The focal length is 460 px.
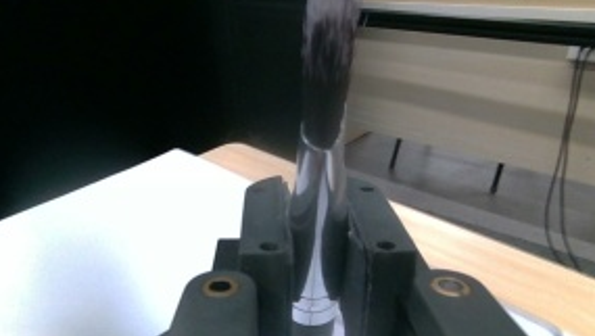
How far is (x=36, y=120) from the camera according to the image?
3.774 ft

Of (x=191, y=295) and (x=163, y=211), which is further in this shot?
(x=163, y=211)

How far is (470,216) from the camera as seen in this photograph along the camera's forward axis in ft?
5.456

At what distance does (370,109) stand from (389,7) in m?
0.522

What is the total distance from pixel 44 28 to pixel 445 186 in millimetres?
1491

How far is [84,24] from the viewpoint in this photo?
1.193 metres

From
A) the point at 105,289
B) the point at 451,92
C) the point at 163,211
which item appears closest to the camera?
the point at 105,289

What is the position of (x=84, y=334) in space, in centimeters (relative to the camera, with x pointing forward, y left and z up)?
(33.2, 16.3, -12.8)

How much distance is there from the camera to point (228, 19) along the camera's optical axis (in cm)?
146.4

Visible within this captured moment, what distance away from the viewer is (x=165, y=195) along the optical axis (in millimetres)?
517

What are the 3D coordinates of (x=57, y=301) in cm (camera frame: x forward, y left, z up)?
(36.5, 20.3, -11.3)

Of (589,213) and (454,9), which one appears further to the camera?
(589,213)

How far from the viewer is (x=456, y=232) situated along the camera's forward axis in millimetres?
465

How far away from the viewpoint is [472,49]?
1.367m

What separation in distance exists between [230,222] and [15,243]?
8.75 inches

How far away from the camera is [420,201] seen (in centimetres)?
176.6

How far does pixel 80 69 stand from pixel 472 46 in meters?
1.114

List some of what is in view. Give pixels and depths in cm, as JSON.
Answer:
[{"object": "makeup brush", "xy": [320, 161], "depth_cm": 7.8}]
